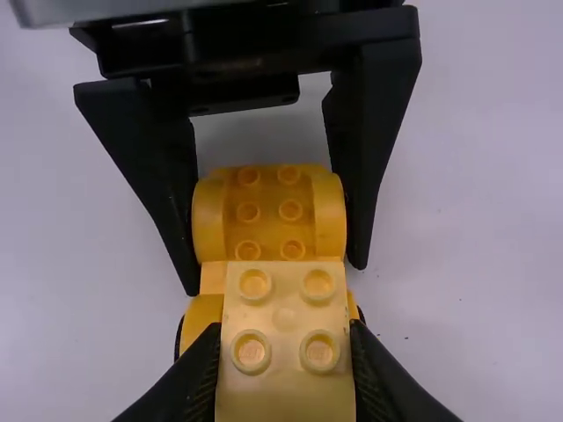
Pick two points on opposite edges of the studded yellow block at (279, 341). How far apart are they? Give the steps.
True size ≈ 3.1 cm
Opposite edges: (222, 341), (349, 341)
Size in the image = 349 - 222 = 127 px
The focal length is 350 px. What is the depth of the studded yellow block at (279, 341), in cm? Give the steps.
Distance from the camera = focal length · true size / size in the image = 350 · 3.1 / 127 = 8.5 cm
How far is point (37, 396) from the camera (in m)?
0.12
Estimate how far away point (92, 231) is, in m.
0.15
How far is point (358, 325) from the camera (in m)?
0.09
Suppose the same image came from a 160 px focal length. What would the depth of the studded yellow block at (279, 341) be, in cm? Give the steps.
Distance from the camera = focal length · true size / size in the image = 160 · 3.1 / 127 = 3.9 cm
